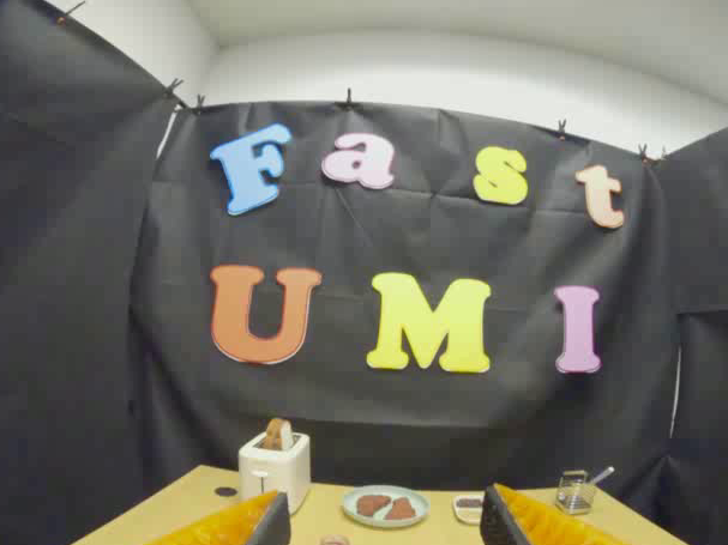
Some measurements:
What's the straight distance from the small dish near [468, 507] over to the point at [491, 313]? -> 62.8 cm
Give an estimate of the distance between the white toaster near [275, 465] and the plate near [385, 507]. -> 26.8 cm
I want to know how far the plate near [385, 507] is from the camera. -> 70.2 cm
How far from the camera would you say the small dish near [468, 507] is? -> 70.6 cm
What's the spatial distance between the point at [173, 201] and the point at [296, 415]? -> 89.3 cm
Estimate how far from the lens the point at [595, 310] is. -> 110.2 cm
